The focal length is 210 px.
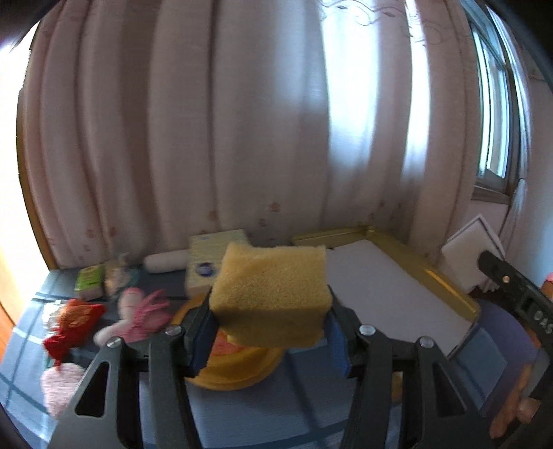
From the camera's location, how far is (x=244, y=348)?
0.542ft

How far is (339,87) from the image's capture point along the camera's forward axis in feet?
0.924

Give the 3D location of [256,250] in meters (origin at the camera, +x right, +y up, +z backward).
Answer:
(-0.008, -0.008, -0.115)

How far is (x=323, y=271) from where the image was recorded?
0.335 feet

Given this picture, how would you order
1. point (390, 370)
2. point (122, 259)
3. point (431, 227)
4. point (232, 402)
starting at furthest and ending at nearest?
point (431, 227) → point (122, 259) → point (232, 402) → point (390, 370)

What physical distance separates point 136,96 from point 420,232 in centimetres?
55.3

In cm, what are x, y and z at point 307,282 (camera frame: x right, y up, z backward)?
(1.7, -2.2, -9.8)

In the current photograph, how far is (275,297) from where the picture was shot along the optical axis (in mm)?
92

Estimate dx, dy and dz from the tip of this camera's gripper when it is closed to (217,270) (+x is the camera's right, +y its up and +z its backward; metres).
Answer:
(-0.067, -0.008, -0.127)

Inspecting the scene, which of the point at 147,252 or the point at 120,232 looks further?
the point at 147,252

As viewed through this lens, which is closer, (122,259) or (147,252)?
(122,259)

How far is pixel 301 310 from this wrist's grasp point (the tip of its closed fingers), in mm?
43

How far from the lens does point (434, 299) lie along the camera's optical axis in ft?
0.848

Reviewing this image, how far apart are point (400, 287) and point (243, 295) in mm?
307

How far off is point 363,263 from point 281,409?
0.281 meters

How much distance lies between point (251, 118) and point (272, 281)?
10.27 inches

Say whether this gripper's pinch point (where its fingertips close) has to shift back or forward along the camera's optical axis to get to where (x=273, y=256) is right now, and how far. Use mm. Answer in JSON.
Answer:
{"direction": "back", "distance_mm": 21}

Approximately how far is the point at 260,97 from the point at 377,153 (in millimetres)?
242

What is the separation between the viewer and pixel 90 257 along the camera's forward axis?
0.988ft

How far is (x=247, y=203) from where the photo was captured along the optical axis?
35.0 cm

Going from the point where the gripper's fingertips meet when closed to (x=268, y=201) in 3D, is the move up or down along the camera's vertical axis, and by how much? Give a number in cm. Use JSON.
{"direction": "up", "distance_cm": 9.3}

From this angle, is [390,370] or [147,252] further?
[147,252]

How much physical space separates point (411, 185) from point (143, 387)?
1.961 ft

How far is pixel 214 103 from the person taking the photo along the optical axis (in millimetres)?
251

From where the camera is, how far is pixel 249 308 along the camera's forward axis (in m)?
0.090

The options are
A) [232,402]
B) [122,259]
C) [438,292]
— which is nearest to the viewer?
[232,402]

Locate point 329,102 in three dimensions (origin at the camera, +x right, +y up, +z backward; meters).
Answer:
(0.093, 0.215, -0.282)
